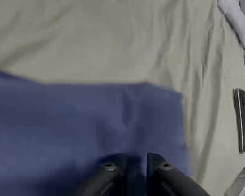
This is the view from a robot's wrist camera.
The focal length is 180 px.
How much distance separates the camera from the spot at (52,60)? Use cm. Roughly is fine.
approximately 14 cm

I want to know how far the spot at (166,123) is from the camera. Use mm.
approximately 201 mm

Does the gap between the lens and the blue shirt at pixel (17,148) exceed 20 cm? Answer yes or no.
no

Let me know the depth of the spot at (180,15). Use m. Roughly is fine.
approximately 0.29 m

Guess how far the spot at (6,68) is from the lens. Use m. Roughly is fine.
approximately 0.12 m

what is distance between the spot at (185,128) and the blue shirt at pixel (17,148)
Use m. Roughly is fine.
approximately 0.20 m

